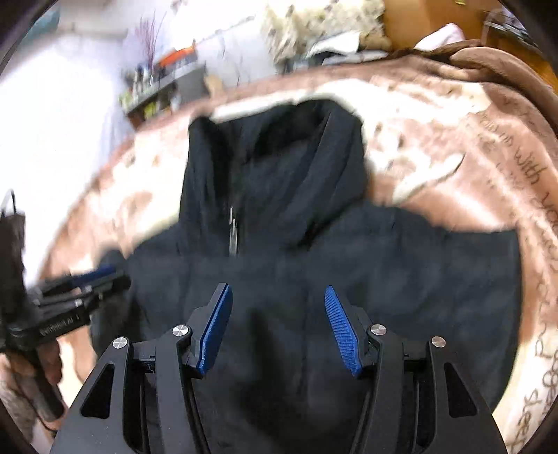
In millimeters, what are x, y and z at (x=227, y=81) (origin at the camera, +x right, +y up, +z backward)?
(-417, 1264, -1414)

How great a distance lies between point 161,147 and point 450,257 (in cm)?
80.1

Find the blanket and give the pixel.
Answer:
(471, 147)

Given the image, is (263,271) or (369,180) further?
(369,180)

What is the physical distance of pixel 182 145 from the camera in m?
0.550

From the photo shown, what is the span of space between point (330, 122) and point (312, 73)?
2.185ft

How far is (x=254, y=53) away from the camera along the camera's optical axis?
1194 mm

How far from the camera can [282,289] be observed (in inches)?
6.80

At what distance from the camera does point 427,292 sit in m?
0.141

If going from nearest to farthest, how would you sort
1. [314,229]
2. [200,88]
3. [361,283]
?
[361,283] < [314,229] < [200,88]

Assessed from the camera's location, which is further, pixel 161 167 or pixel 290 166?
pixel 161 167

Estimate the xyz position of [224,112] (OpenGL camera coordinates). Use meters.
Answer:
(-0.176, 0.407, -0.618)

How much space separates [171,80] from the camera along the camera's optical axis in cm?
108.8

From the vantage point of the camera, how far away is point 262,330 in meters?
0.146

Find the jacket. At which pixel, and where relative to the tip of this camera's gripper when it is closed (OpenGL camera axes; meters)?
(349,262), offset (0.061, 0.013, -0.051)

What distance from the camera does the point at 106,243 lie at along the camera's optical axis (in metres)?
0.389

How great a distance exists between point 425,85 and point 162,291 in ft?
2.487

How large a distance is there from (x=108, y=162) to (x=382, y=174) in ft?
3.546

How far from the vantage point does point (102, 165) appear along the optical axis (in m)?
1.176
